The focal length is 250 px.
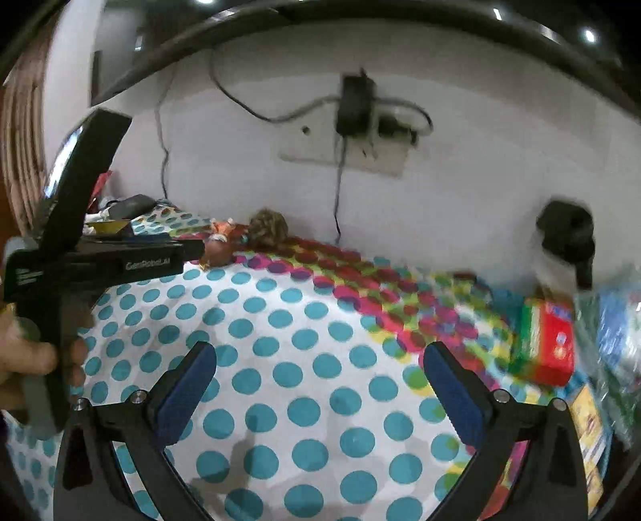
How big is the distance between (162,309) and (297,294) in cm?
15.5

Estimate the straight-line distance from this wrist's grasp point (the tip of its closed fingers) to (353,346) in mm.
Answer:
92

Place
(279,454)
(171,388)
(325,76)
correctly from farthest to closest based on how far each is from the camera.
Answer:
(325,76)
(279,454)
(171,388)

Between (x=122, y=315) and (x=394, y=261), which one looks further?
(x=394, y=261)

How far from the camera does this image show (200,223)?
40.2 cm

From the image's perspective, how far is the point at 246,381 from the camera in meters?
0.176

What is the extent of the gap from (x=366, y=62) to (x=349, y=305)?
0.936 feet

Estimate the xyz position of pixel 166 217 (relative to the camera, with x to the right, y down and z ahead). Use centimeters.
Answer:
(-30.9, -11.0, 42.0)

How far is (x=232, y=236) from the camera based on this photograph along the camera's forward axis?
31.1cm

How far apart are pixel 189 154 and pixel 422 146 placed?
1.282 ft

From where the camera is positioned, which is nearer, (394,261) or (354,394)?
(354,394)

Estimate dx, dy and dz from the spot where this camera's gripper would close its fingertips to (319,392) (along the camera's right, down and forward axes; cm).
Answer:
(-0.2, 5.6, 4.4)

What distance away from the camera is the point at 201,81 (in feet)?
0.930

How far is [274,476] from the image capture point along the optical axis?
116 mm

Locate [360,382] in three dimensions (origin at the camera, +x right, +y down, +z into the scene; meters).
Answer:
(0.032, 0.088, 0.182)

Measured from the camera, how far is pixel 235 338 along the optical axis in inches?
8.31

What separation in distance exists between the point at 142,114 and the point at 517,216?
0.723 m

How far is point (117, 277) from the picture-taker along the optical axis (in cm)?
9.5

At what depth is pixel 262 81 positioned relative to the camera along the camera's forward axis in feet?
0.857

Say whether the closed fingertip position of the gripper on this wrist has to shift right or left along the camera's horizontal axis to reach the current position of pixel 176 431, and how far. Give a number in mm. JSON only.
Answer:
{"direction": "left", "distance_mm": 52}

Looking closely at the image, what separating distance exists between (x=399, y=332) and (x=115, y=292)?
0.348 meters

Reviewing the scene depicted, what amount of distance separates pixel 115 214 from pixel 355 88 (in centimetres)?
53.6

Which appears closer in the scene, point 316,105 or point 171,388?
point 171,388

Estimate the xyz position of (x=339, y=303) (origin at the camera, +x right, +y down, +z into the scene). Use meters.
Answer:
(0.020, 0.033, 0.257)

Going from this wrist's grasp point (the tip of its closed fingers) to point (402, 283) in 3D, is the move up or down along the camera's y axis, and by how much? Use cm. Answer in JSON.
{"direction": "up", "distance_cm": 2.3}

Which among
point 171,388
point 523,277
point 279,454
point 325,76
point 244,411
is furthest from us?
point 523,277

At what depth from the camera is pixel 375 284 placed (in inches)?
11.27
